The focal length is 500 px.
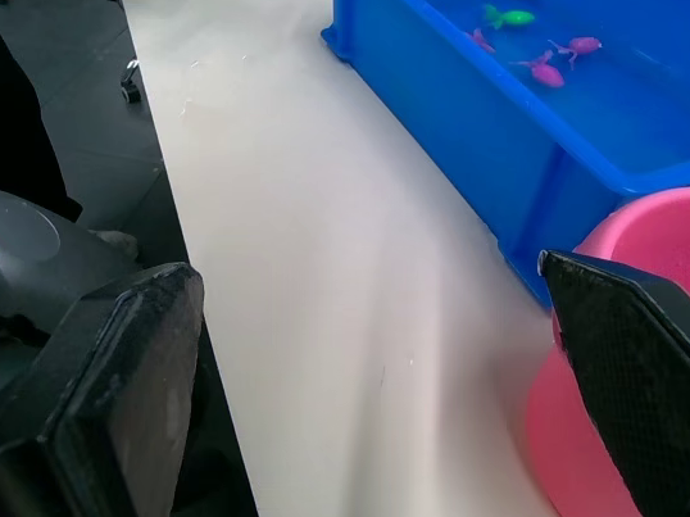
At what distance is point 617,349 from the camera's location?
7.4 centimetres

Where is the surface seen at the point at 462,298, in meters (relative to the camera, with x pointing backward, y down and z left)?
(-0.264, 0.021, -0.061)

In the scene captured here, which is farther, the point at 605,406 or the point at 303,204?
the point at 303,204

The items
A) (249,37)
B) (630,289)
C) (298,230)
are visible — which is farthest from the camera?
(249,37)

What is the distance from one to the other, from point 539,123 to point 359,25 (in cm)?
20.0

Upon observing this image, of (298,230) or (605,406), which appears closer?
(605,406)

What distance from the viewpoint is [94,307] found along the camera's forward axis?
0.069 m

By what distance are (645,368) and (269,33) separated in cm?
43.9

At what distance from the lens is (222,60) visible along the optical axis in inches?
16.14

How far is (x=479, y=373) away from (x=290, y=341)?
0.300 ft

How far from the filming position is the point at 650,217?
165mm

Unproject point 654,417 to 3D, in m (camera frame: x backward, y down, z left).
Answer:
(-0.066, 0.021, -0.040)

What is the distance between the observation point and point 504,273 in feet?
0.890

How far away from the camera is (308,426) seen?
8.74 inches

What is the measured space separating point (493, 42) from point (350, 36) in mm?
112

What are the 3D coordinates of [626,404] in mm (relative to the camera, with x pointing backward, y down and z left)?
(-71, 21, -40)

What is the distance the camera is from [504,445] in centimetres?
21.4

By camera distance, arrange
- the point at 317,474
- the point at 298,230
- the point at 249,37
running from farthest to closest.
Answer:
1. the point at 249,37
2. the point at 298,230
3. the point at 317,474

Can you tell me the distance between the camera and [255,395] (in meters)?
0.232

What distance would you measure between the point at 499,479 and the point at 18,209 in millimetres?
388

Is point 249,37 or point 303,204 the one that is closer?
point 303,204

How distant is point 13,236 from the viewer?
0.361 m

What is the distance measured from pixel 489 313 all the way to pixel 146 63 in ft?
1.114
